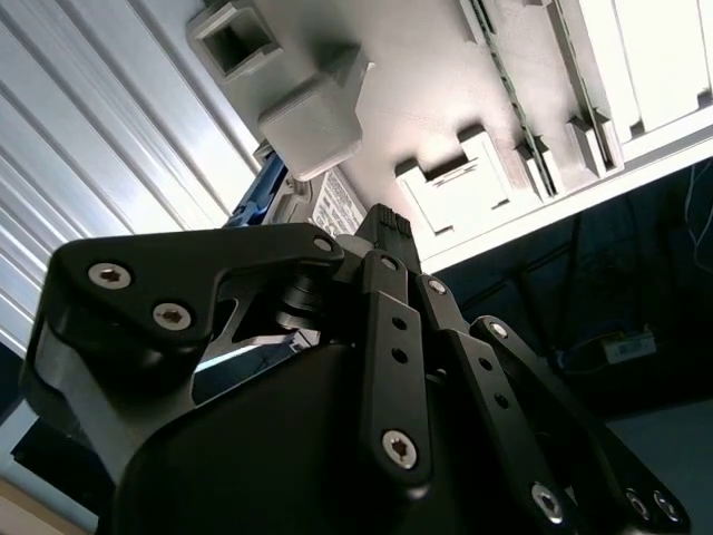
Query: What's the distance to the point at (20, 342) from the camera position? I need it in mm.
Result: about 430mm
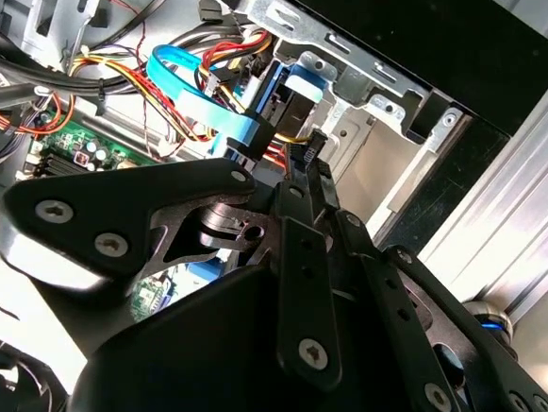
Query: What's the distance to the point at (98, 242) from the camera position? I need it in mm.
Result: about 70mm
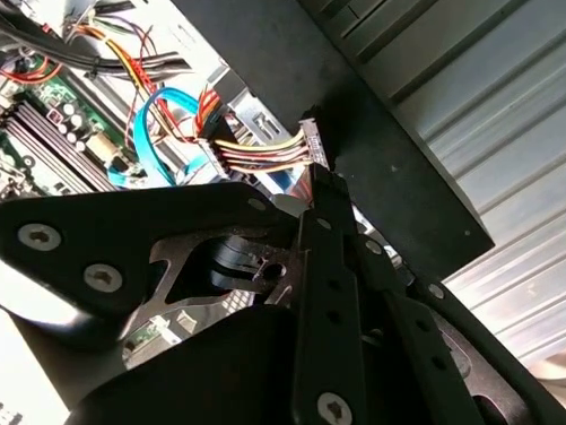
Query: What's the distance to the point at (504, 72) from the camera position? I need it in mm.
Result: about 320mm
